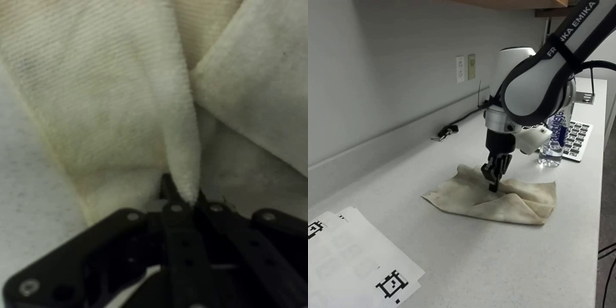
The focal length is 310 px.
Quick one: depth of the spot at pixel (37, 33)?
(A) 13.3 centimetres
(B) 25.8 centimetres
A
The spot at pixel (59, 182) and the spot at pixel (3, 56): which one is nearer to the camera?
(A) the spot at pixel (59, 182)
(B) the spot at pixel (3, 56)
B
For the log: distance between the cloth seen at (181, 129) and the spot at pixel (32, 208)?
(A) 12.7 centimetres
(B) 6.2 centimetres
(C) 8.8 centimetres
C
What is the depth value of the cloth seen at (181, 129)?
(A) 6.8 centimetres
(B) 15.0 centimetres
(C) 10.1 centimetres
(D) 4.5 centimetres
B
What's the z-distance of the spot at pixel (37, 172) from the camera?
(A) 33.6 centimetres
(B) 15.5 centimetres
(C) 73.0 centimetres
B
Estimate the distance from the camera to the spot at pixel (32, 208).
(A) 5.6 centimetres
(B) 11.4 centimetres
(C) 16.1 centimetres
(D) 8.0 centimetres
C
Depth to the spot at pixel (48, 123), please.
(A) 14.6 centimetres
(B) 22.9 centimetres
A
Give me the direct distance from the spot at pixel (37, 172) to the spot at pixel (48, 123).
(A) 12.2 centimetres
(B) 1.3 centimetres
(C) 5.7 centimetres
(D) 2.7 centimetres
D
